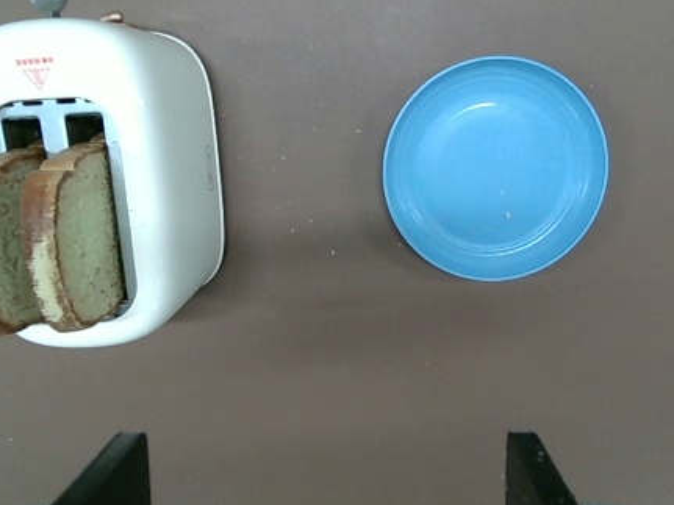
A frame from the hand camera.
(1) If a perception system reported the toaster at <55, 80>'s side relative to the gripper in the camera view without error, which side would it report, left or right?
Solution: left
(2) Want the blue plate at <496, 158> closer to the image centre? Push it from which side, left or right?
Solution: right
